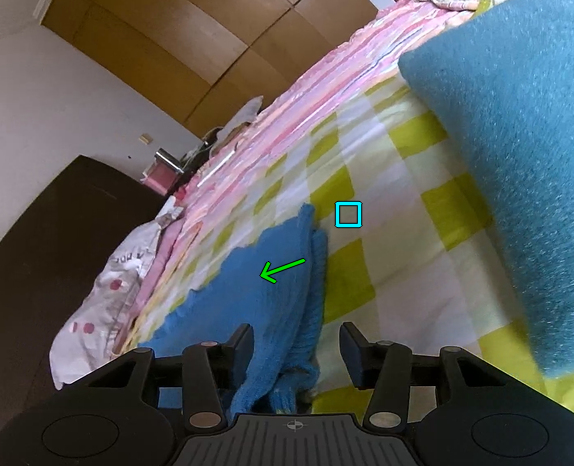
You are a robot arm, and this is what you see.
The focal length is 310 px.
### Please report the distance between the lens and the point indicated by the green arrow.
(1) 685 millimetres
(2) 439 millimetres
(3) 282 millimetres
(3) 282 millimetres

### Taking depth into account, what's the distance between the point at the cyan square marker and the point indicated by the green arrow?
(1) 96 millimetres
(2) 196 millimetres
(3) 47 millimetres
(1) 96 millimetres

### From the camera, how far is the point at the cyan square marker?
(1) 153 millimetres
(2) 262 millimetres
(2) 262 millimetres

